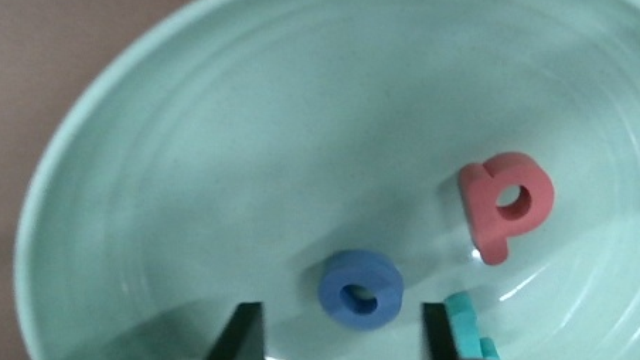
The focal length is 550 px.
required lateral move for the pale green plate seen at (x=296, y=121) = left
